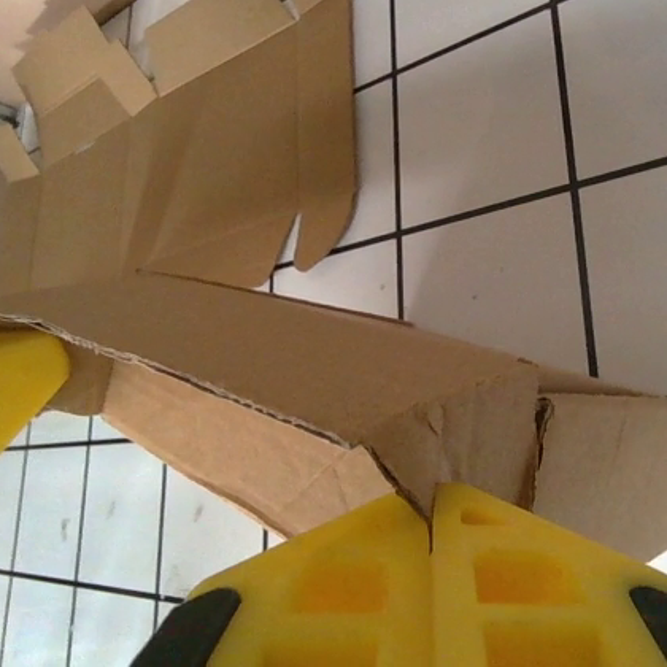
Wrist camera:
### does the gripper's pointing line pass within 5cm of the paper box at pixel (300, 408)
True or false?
True

